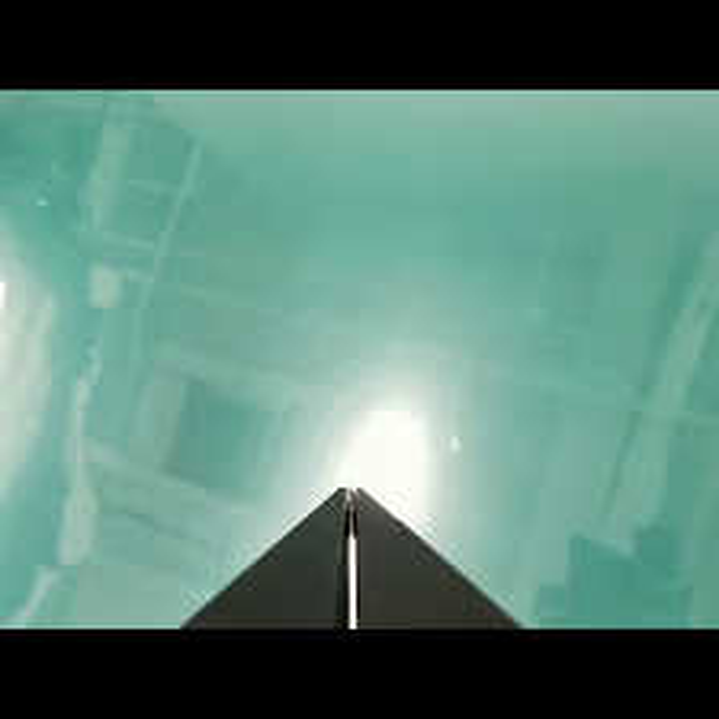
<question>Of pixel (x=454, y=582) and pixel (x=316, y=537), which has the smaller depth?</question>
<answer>Pixel (x=454, y=582)</answer>
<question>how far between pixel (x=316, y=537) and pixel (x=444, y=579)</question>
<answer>About 2.7 cm</answer>
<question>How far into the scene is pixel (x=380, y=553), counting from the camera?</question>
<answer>About 12.9 cm</answer>
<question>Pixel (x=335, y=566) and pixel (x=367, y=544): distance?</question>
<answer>About 0.9 cm</answer>
